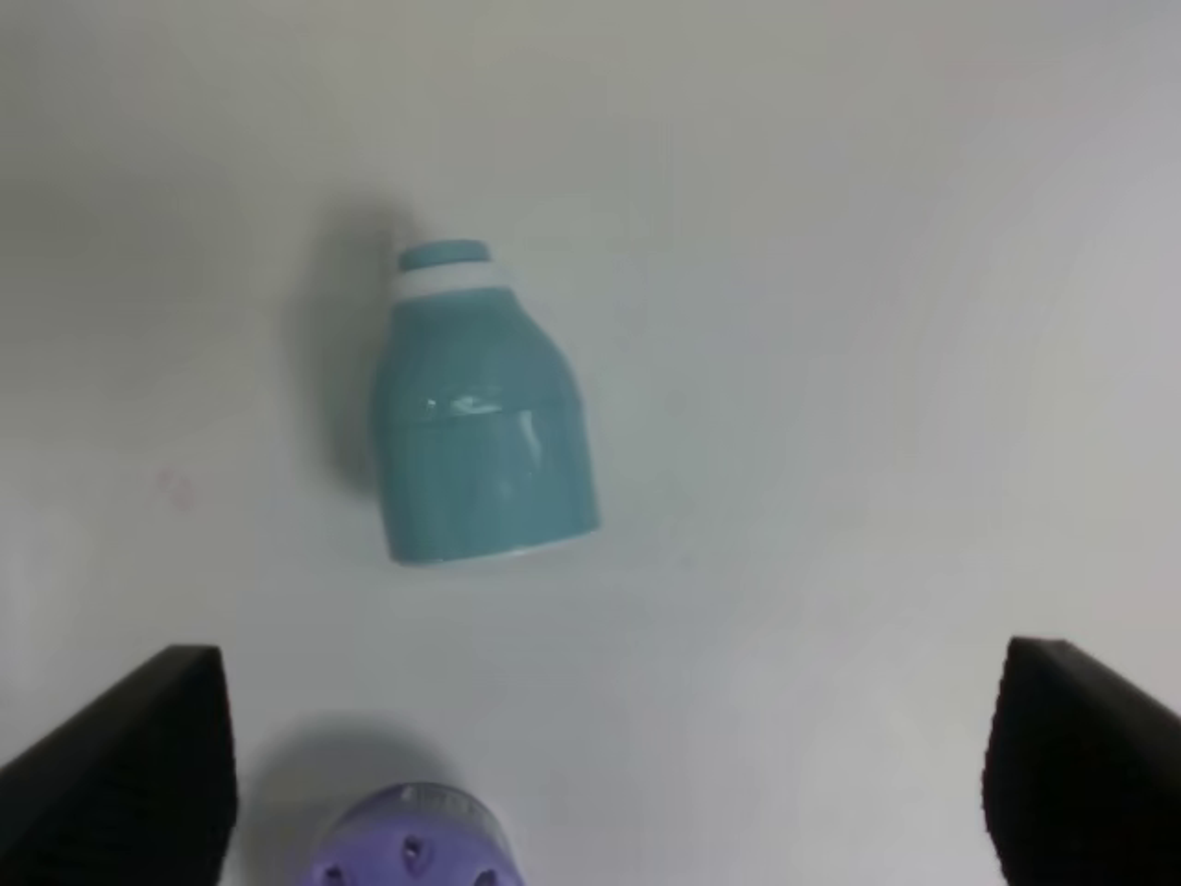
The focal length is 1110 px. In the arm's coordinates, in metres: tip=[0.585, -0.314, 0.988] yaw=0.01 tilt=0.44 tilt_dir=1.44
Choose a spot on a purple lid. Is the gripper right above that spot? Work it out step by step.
Purple lid: at (406, 850)
Where the gripper would land: (548, 570)
Gap right in the image ≈ -0.042 m
Gap up in the image ≈ -0.075 m
Image right, in the arm's axes = (cos(yaw), sin(yaw)) = (cos(0.01), sin(0.01)) = (1.000, 0.010)
Image up, in the arm's axes = (-sin(yaw), cos(yaw)) = (-0.010, 1.000)
Move = gap right · image right + gap up · image up = -0.042 · (1.000, 0.010) + (-0.075) · (-0.010, 1.000) = (-0.041, -0.075) m
New position = tip + move = (0.585, -0.314) + (-0.041, -0.075) = (0.544, -0.389) m
Distance to move = √((-0.041)² + (-0.075)²) = 0.085 m
Lined up (within 0.02 m)? 0.085 ≥ 0.02, so no
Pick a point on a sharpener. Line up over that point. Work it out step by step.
Sharpener: at (480, 434)
Where the gripper would land: (548, 570)
Gap right in the image ≈ -0.021 m
Gap up in the image ≈ 0.041 m
Image right, in the arm's axes = (cos(yaw), sin(yaw)) = (cos(0.01), sin(0.01)) = (1.000, 0.010)
Image up, in the arm's axes = (-sin(yaw), cos(yaw)) = (-0.010, 1.000)
Move = gap right · image right + gap up · image up = -0.021 · (1.000, 0.010) + 0.041 · (-0.010, 1.000) = (-0.021, 0.041) m
New position = tip + move = (0.585, -0.314) + (-0.021, 0.041) = (0.564, -0.273) m
Distance to move = √((-0.021)² + 0.041²) = 0.046 m
Already lined up (within 0.02 m)? 0.046 ≥ 0.02, so no
